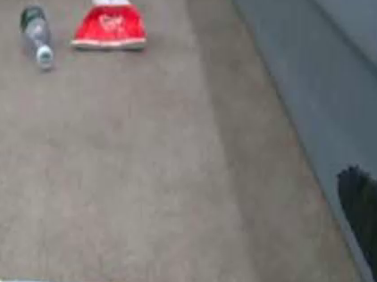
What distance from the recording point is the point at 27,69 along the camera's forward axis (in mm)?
865

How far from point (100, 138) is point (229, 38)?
425 millimetres

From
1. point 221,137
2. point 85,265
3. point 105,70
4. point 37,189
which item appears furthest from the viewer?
point 105,70

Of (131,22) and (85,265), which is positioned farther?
(131,22)

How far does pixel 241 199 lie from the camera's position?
1.972 ft

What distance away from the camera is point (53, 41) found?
972 mm

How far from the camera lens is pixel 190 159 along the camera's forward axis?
66.4 centimetres

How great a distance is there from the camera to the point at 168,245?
527 millimetres

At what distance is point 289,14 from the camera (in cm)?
72.4

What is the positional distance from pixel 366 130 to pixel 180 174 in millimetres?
248

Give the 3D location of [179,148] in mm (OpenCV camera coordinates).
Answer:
(-17, 10, 682)

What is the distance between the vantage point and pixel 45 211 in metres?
0.557

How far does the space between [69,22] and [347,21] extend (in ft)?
2.379

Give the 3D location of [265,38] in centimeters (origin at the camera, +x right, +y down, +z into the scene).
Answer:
(14.5, -14.7, 88.5)

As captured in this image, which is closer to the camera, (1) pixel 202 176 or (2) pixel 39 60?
(1) pixel 202 176

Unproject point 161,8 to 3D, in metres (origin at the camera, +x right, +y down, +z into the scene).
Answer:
(-0.074, -0.256, 1.144)

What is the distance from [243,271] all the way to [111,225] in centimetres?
17.0

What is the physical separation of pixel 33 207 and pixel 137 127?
0.217m

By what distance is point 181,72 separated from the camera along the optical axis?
2.866 feet

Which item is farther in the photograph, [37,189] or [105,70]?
[105,70]

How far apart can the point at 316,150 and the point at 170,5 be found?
0.628 m

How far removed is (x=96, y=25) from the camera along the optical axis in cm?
94.6

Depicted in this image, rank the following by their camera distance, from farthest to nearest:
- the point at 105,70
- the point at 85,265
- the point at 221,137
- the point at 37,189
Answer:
the point at 105,70
the point at 221,137
the point at 37,189
the point at 85,265
